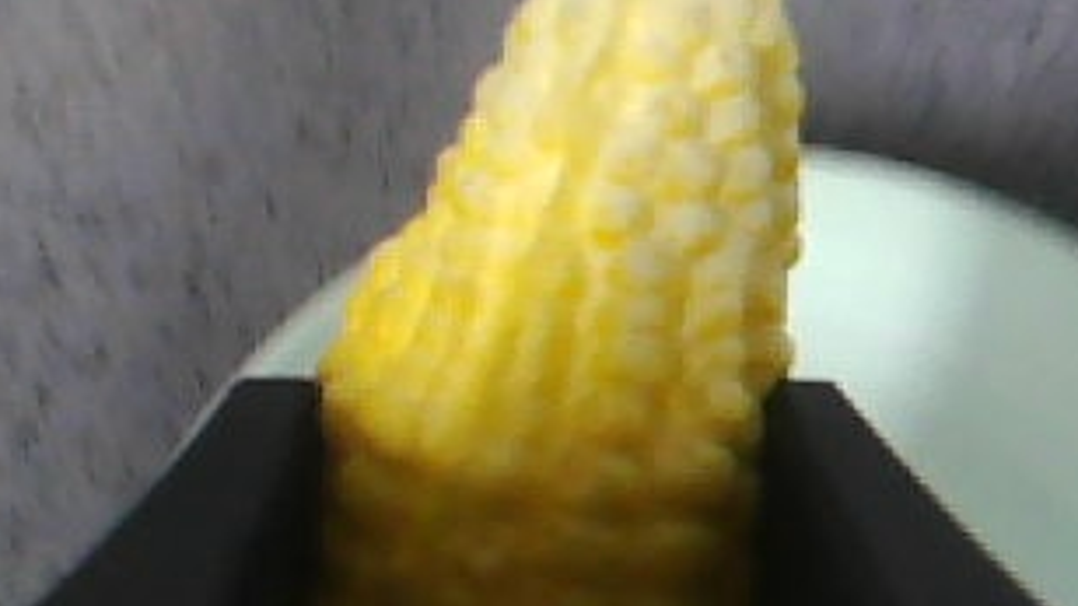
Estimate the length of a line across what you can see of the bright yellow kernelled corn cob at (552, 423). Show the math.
Actual size ≈ 2.7 cm
Opposite edges: (328, 417), (759, 430)
Apparent size = √((759 - 328)² + (430 - 417)²) = 431 px
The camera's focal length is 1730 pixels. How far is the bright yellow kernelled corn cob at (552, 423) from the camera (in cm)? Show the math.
Depth = focal length × actual size / apparent size = 1730 × 2.7 / 431 = 10.8 cm
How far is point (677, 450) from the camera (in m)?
0.10
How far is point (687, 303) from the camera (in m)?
0.11
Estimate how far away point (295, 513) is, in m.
0.10
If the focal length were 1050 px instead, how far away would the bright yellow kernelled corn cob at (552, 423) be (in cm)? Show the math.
Depth = focal length × actual size / apparent size = 1050 × 2.7 / 431 = 6.6 cm
